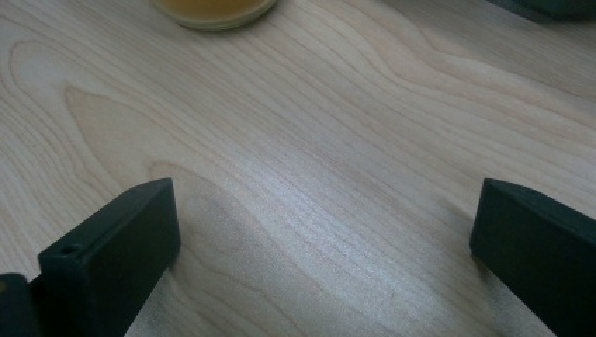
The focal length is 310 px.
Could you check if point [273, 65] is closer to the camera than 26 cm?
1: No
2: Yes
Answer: 2
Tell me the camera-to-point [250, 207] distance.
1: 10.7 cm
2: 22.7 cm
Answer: 1
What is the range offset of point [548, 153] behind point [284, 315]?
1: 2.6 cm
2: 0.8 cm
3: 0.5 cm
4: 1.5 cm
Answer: 1
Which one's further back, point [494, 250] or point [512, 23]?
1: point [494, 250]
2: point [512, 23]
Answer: 2
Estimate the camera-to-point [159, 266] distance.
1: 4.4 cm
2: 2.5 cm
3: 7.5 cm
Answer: 3
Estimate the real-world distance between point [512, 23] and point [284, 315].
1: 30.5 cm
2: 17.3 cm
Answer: 2
